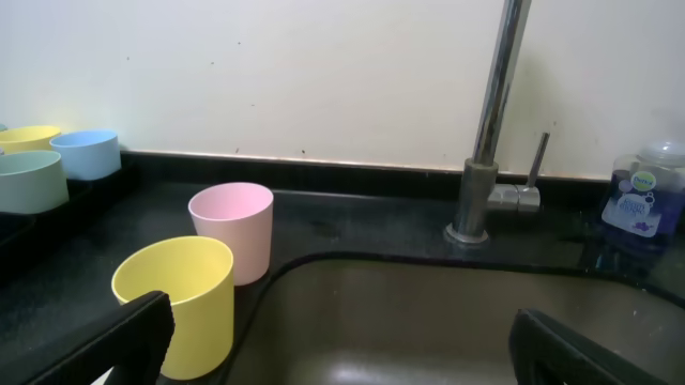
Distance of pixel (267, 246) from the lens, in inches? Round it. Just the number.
14
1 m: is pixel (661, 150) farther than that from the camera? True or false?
false
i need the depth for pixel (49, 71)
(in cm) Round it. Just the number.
50
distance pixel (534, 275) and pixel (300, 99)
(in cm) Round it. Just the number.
37
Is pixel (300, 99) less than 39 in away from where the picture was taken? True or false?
true
